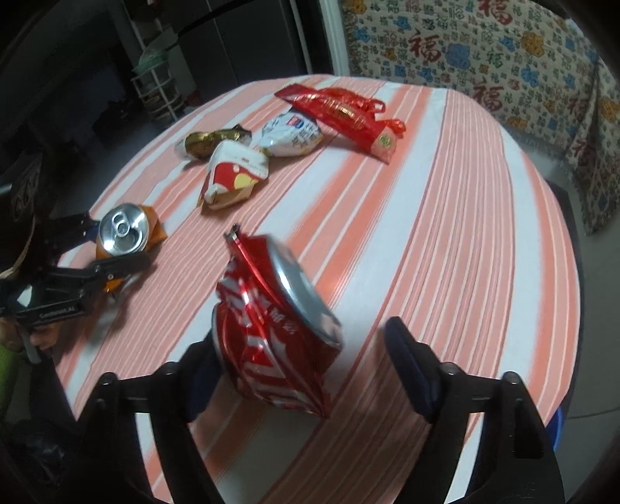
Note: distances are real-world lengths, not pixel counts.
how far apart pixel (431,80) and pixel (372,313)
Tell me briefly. Between pixel (431,80) and pixel (372,313), the distance is 91.7 cm.
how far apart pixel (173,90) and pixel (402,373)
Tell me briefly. Between pixel (173,90) and pixel (402,373), the distance is 229.6 cm.
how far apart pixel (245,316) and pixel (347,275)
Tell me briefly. Between pixel (245,316) and pixel (347,275), the distance is 8.3 cm.
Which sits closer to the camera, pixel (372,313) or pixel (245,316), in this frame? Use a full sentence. Measured from the camera, the closer of pixel (372,313) and pixel (245,316) is pixel (245,316).
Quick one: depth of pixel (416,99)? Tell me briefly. Pixel (416,99) sits 26.5 cm from the camera.
